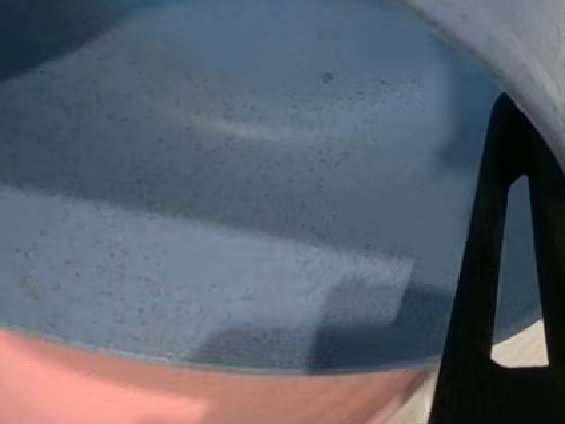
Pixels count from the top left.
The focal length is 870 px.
> Tell me how far into the scene the point at (x=104, y=379) sits, measured from the camera. Report lengths in cm.
29.7
> If I drew a straight line from the point at (x=287, y=398) to the point at (x=24, y=386), how long would it be, in cm?
8.1
> Under 10 centimeters from the camera, the point at (x=269, y=214)? Answer yes or no.
No.
> Estimate depth: the point at (x=287, y=398). Report lengths in cm.
28.0
> depth of the point at (x=24, y=386)
Report lengths in cm.
30.0
> How far into the scene is the point at (x=364, y=124), counting from the camera, in cm?
19.5
